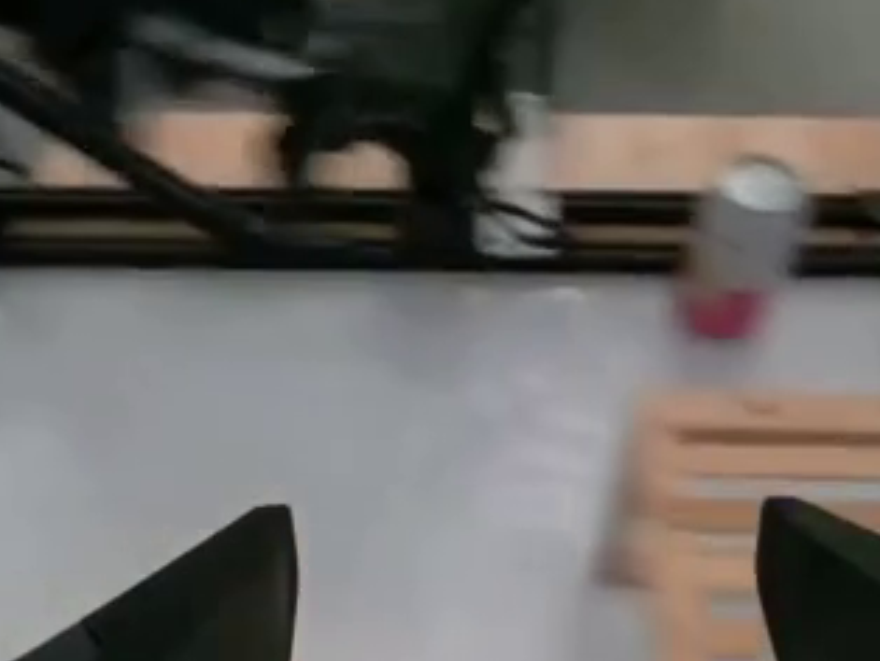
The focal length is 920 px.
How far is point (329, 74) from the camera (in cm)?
38.5
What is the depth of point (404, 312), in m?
0.69
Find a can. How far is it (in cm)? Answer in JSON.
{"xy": [752, 228], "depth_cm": 56.5}
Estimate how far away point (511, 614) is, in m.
0.54
